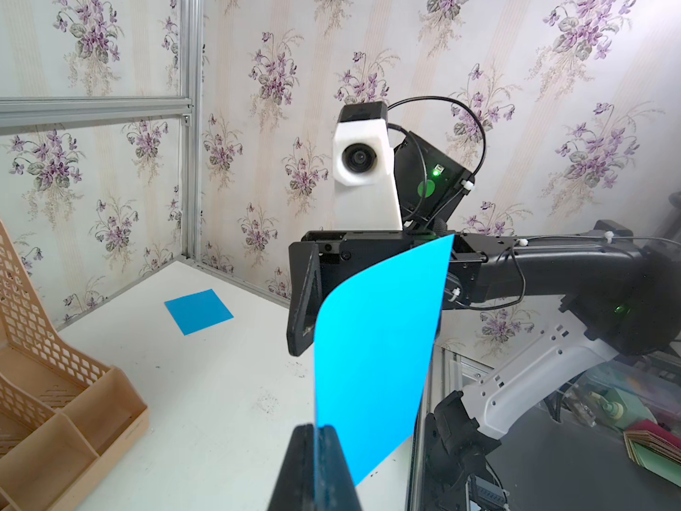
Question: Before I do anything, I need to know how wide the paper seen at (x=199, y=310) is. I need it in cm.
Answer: Around 11.5 centimeters.

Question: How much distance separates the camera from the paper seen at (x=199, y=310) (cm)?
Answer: Around 75.7 centimeters.

